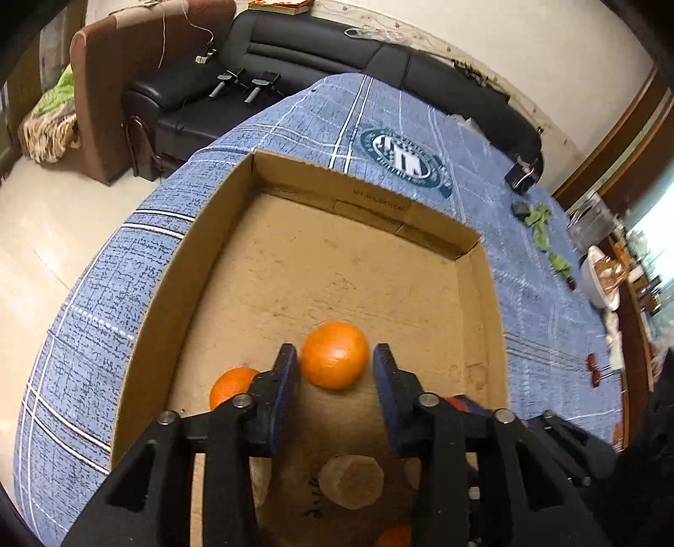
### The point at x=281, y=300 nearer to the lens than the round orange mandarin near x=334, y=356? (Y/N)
N

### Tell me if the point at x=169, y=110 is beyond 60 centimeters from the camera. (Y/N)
Y

